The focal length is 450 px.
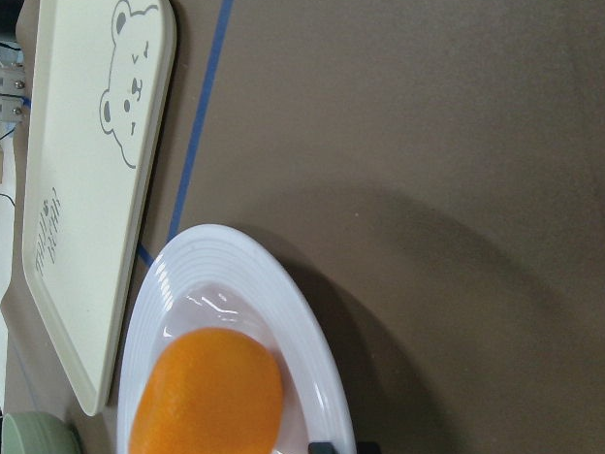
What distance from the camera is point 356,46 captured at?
18.5cm

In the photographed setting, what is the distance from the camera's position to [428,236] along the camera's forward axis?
0.548 ft

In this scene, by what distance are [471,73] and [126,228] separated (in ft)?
0.88

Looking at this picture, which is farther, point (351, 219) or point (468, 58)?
point (351, 219)

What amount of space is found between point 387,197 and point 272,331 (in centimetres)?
7.1

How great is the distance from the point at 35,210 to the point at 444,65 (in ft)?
1.74

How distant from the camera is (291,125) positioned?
0.711 ft

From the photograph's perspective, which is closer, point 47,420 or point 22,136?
point 47,420

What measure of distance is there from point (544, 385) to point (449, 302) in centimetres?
3.9

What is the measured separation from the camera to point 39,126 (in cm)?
49.4

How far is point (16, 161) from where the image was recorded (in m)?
0.59

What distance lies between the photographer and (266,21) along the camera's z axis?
224mm

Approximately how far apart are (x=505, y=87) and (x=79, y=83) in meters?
0.39

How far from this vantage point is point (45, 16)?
45.2 centimetres

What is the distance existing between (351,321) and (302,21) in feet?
0.45

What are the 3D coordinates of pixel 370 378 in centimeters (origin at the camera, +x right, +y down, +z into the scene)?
(2.9, 6.5, 19.1)

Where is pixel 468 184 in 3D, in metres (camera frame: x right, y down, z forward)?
(0.058, -0.015, 0.155)

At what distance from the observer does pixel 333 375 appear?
15.4 centimetres

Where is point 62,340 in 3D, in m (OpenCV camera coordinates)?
(-0.258, 0.123, 0.482)

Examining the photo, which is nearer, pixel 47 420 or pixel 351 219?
pixel 351 219

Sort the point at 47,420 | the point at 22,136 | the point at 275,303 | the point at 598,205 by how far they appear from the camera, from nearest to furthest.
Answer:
1. the point at 598,205
2. the point at 275,303
3. the point at 47,420
4. the point at 22,136

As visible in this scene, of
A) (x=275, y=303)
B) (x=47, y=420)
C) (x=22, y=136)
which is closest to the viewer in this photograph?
(x=275, y=303)

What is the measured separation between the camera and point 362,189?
0.19m
